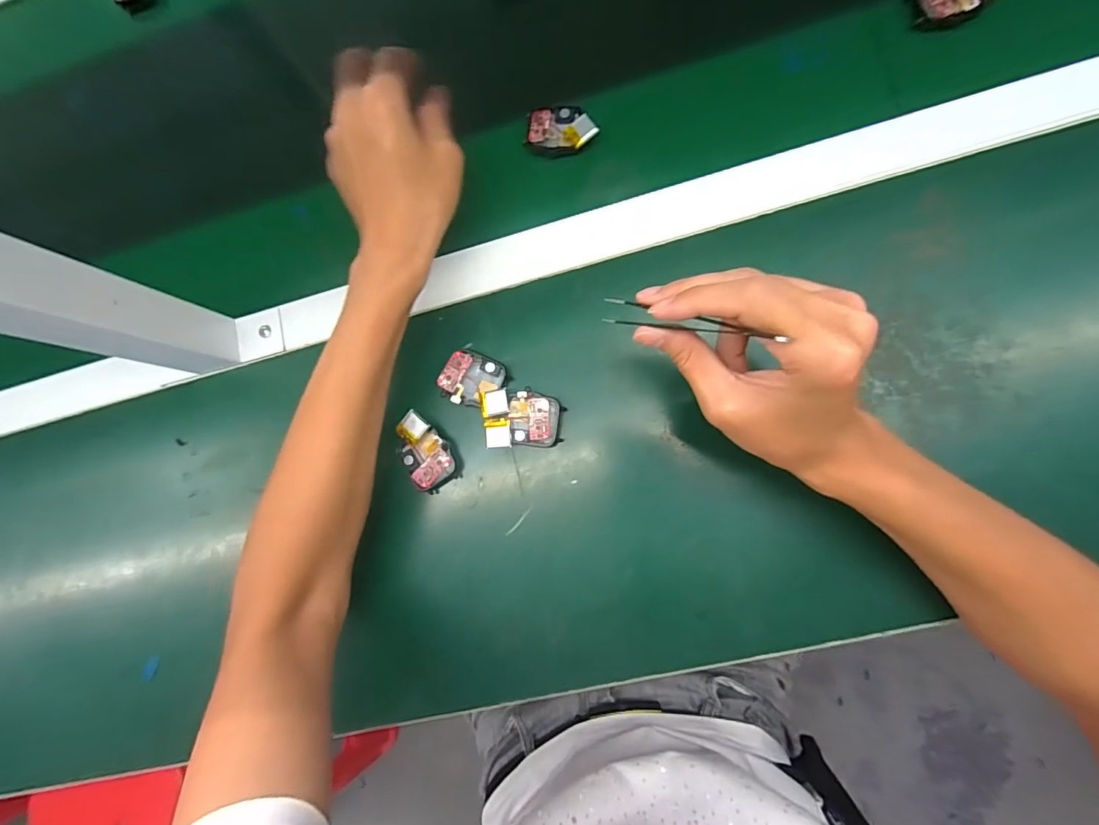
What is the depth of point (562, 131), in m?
0.36
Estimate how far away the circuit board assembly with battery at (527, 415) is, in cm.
35.2
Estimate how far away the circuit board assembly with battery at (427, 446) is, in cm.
35.6
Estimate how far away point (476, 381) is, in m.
0.35
